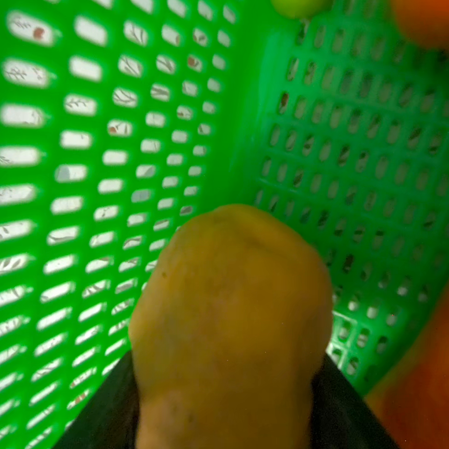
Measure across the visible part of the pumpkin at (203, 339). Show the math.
True size ≈ 5.2 cm
Edge pixels: (130, 339), (328, 339)
Size in the image = 328 − 130 = 198 px
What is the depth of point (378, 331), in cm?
11.7
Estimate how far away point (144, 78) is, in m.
0.082
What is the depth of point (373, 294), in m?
0.116
